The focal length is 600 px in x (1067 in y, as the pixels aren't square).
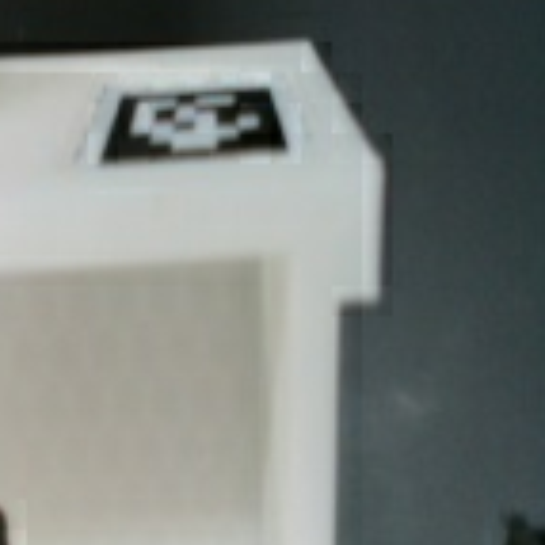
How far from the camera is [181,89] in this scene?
8.0 cm

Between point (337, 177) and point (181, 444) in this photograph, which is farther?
point (181, 444)

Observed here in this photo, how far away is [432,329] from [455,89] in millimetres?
36

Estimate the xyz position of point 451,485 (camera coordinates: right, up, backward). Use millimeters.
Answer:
(50, -34, -177)

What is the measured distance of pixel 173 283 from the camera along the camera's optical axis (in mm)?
99

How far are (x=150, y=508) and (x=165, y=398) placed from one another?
13mm

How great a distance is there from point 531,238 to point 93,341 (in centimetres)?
11.6

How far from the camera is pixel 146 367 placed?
0.102 metres

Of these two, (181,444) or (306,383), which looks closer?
(306,383)

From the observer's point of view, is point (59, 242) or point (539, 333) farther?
point (539, 333)

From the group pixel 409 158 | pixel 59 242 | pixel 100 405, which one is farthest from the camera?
pixel 409 158

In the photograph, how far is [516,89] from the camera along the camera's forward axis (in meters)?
0.153

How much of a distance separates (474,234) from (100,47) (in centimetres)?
9.8

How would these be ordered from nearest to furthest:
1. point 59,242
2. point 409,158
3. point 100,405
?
point 59,242 < point 100,405 < point 409,158

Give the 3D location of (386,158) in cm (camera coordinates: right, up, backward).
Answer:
(2.8, 1.6, -15.3)

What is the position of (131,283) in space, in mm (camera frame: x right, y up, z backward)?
(-23, -1, -98)

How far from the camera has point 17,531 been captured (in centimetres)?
10.6

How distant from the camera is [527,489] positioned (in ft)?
0.588

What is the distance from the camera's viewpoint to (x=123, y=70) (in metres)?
0.087

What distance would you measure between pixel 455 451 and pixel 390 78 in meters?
0.064

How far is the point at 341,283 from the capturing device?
5.9 cm

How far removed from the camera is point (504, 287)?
165 millimetres

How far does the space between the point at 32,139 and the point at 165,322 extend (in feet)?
0.125
